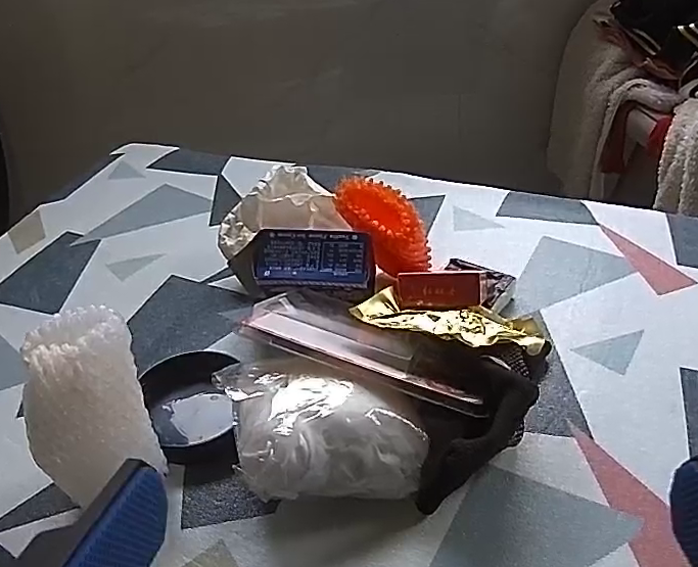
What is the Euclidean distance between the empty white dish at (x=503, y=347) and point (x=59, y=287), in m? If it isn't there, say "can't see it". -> can't see it
